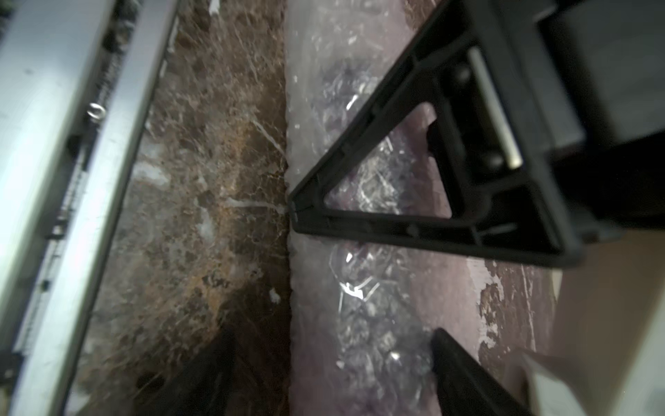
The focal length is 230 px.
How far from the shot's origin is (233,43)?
121mm

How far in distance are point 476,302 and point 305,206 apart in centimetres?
21.3

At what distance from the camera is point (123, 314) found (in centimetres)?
8.8

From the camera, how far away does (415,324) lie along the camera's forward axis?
0.291ft

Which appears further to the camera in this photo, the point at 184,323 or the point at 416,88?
the point at 184,323

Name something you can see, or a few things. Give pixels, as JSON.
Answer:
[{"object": "rail", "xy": [42, 139]}]

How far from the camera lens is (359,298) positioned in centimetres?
8.7

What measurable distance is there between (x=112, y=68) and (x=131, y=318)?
0.093 metres

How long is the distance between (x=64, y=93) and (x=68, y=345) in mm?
84

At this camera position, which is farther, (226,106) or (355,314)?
(226,106)

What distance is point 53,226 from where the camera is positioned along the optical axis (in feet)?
0.266

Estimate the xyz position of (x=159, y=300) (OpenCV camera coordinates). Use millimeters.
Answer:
(-69, 35, 95)

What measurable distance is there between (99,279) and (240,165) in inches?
2.66

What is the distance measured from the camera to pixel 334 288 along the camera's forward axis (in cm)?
9.0

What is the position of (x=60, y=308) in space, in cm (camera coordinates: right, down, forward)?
(-9.3, 3.2, 8.0)

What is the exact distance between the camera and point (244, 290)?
11.2 cm

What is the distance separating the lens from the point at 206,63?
11.3cm
